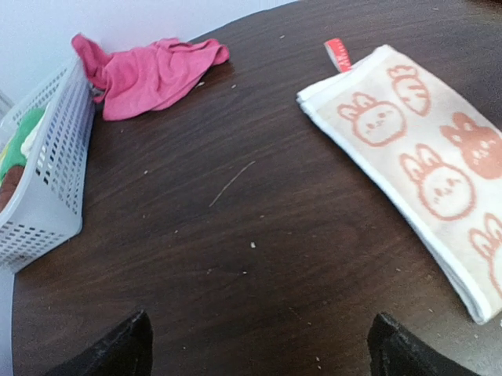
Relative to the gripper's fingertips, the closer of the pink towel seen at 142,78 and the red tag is the red tag.
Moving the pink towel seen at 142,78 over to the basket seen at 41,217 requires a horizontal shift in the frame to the left.
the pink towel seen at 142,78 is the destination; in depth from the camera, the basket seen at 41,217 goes farther
